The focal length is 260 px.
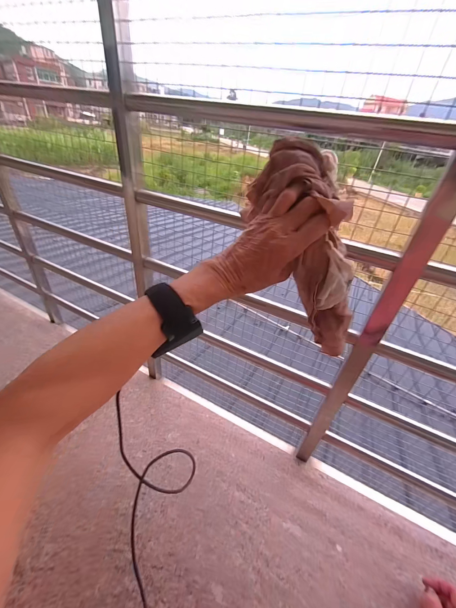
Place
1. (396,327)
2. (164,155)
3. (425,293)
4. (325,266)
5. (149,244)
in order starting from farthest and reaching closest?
(149,244), (164,155), (396,327), (425,293), (325,266)

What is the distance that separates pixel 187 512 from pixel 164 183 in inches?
22.14

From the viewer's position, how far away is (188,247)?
44.9cm

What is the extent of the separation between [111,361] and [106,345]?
0.015 metres

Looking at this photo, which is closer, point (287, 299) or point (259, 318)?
point (287, 299)

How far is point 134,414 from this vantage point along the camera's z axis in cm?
59.4

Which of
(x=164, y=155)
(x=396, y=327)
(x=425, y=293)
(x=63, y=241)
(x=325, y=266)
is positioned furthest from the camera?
(x=63, y=241)

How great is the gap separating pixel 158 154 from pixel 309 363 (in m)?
0.410

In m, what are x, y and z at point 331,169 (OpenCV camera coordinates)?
(0.111, -0.144, 0.276)

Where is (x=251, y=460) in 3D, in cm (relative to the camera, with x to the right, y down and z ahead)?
(5.0, 32.8, 54.0)

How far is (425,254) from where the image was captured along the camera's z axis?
26.9cm

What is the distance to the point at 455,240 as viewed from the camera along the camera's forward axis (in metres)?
0.272

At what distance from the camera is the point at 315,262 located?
281mm

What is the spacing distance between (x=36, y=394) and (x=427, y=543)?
67.2cm

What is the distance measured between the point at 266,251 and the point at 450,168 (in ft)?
0.585

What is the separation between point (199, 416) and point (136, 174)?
516 mm

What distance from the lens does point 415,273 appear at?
0.921 feet

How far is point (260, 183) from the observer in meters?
0.298

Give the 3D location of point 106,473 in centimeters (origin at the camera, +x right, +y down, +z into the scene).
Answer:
(-23.4, 32.6, 49.6)

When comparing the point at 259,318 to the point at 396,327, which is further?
the point at 259,318

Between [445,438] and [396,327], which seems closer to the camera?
[396,327]

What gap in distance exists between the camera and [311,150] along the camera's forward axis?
26.6 cm

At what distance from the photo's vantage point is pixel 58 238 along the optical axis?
63.0cm
